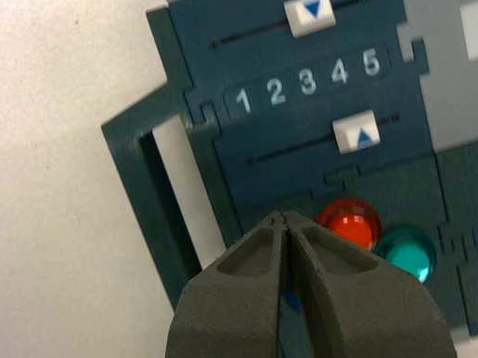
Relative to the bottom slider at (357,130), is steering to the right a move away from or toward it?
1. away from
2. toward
2. toward

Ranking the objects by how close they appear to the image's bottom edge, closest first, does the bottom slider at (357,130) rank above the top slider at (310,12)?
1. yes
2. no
1. yes

